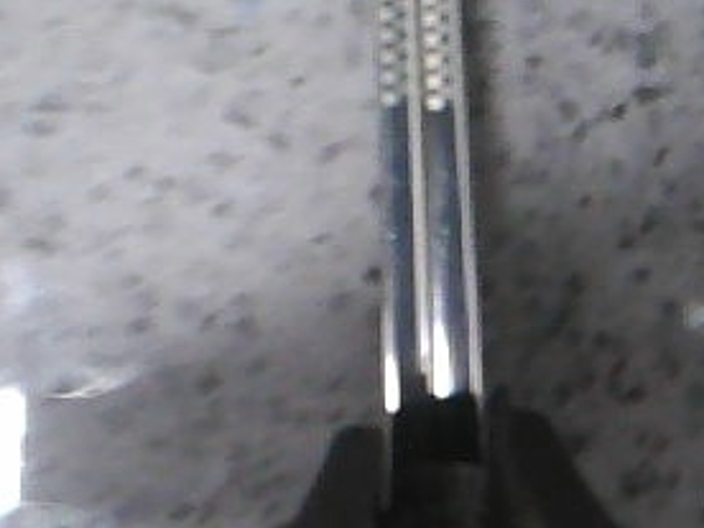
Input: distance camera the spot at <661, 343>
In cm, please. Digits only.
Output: 12.8
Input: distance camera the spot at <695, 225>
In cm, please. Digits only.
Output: 12.6
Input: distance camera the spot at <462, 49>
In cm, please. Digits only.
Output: 12.5
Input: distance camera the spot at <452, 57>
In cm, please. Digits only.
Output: 12.4
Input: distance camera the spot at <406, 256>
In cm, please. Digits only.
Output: 12.6
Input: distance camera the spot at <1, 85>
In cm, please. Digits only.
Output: 13.1
